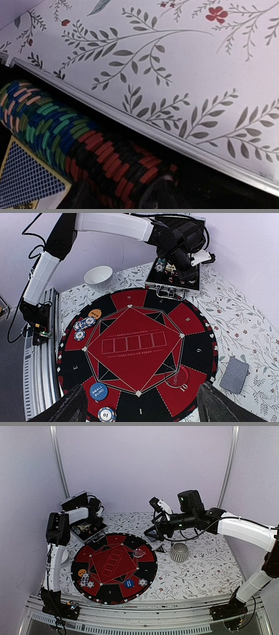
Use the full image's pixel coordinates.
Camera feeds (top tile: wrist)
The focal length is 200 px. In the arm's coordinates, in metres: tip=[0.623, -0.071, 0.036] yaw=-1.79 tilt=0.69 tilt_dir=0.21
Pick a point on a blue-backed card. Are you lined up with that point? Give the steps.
Blue-backed card: at (27, 181)
Where the gripper would land if lowered vertically: (125, 188)
Gap right in the image ~ -0.076 m
Gap up in the image ~ -0.011 m, ignoring height (the point only appears above the landing spot because of the viewpoint)
Image right, in the arm's axes = (cos(yaw), sin(yaw)) = (cos(-1.79), sin(-1.79)) = (-0.217, -0.976)
Image up, in the arm's axes = (-sin(yaw), cos(yaw)) = (0.976, -0.217)
Move = gap right * image right + gap up * image up = -0.076 * (-0.217, -0.976) + (-0.011) * (0.976, -0.217) = (0.006, 0.077) m
New position = tip + move = (0.623, -0.071) + (0.006, 0.077) = (0.629, 0.006) m
Length of the move = sqrt(0.006**2 + 0.077**2) = 0.077 m
Lined up (within 0.02 m)? 0.077 >= 0.02, so no
